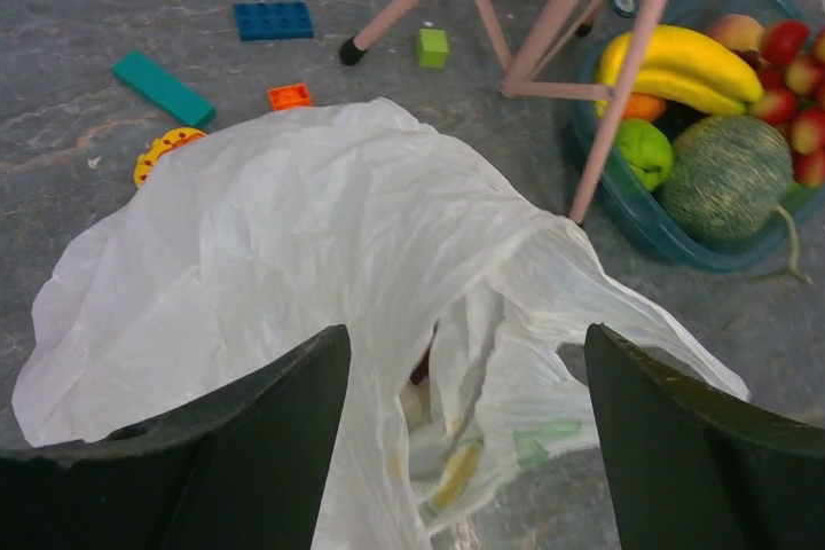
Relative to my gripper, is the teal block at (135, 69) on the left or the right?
Left
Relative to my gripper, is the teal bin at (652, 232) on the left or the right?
Right
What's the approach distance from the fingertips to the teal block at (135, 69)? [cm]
Approx. 29.5 cm
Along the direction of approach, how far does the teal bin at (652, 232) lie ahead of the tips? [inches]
Approx. 8.7 in
